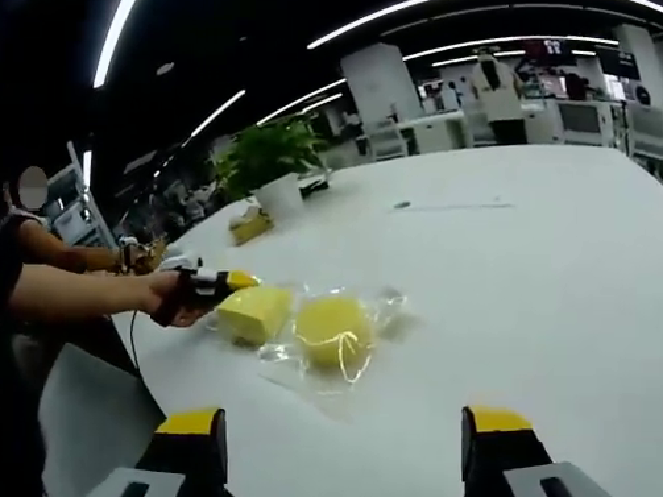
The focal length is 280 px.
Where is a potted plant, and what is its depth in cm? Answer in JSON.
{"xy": [270, 173], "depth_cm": 78.7}
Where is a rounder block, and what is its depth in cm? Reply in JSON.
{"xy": [331, 331], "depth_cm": 27.5}
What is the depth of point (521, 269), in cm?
29.4
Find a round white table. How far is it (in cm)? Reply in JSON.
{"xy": [551, 281], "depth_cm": 25.7}
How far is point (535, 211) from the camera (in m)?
0.386
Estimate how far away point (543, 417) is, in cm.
15.5
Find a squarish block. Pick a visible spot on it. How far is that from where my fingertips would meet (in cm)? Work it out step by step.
Where the fingertips would meet: at (365, 403), depth: about 12.8 cm
Squarish block: at (252, 314), depth: about 35.1 cm
Ahead = object depth - fingertip depth = 35.1 - 12.8 = 22.3 cm
Right of the fingertips: about -12.9 cm
Down from the fingertips: about -2.3 cm
Total distance = sqrt(ahead^2 + right^2 + down^2) = sqrt(22.3^2 + (-12.9)^2 + (-2.3)^2) = 25.9 cm
